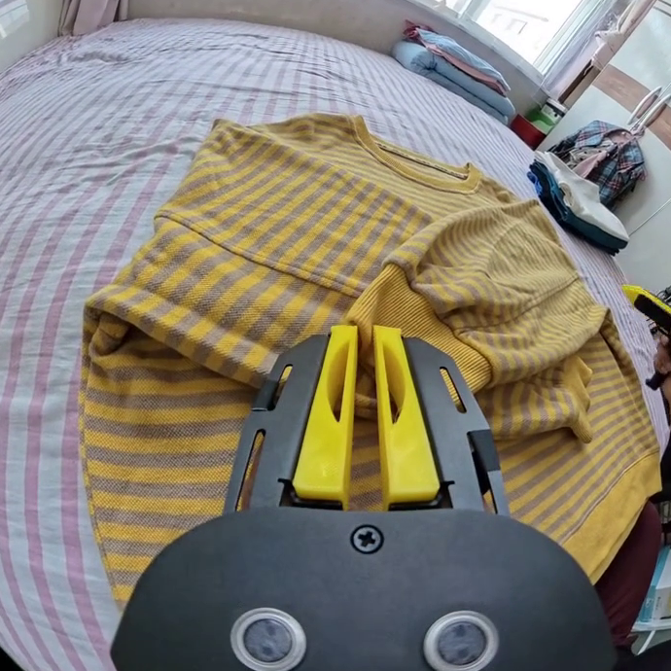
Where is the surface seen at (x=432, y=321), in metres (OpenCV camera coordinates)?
(0.072, -0.010, 0.196)

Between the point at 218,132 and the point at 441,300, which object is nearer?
the point at 441,300

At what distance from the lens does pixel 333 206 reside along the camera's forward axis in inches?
9.55

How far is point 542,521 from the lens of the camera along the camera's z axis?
0.530 ft

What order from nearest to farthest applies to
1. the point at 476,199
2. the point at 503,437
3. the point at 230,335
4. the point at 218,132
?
the point at 230,335 → the point at 503,437 → the point at 218,132 → the point at 476,199

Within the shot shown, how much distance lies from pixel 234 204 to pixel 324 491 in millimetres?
228

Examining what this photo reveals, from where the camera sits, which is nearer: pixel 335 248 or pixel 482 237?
pixel 335 248

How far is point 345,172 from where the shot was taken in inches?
10.56

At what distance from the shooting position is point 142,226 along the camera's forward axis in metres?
0.19

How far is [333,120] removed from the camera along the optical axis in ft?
1.01

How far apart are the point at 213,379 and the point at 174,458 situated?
0.05m

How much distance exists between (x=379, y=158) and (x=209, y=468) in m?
0.39

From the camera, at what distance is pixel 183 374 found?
0.493ft

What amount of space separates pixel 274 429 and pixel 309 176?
25.9 cm

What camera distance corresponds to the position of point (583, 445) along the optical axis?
21.9 cm

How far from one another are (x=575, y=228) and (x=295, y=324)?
30.95 inches

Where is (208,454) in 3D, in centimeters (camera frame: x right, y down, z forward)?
(-7.1, 6.6, 13.5)

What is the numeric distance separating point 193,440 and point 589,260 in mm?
839

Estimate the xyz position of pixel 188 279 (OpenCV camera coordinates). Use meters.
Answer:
(-0.091, -0.033, 0.154)

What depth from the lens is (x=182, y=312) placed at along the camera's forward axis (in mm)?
145

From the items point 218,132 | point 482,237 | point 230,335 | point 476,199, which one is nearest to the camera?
point 230,335

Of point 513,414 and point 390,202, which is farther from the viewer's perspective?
point 390,202

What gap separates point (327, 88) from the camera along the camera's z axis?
0.43 meters
